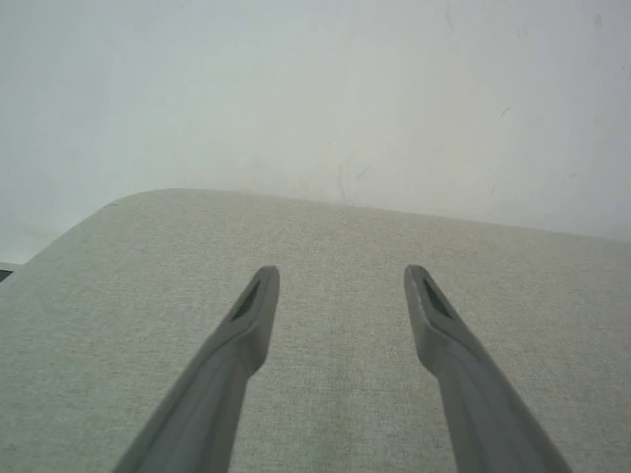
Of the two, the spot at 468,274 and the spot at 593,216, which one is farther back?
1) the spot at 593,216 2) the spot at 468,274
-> 1
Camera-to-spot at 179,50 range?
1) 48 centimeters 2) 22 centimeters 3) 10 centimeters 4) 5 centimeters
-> 1
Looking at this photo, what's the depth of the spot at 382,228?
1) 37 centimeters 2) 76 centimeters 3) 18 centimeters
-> 1
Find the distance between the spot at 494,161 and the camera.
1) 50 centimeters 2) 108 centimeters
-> 1
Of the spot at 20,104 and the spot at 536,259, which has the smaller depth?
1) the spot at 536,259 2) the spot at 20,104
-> 1
